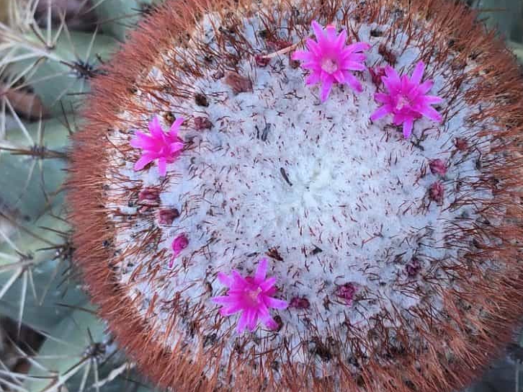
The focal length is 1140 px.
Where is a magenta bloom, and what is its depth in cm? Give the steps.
Location: (331, 60)
Endpoints: (307, 39), (361, 86)
Apparent size = √((361 - 307)² + (86 - 39)²) = 72 px
Actual size ≈ 1.4 cm
Distance from the camera = focal length × actual size / apparent size = 1140 × 1.4 / 72 = 22.2 cm
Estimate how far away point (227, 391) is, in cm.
24.4
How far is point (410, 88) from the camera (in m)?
0.23
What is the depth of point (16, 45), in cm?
30.0
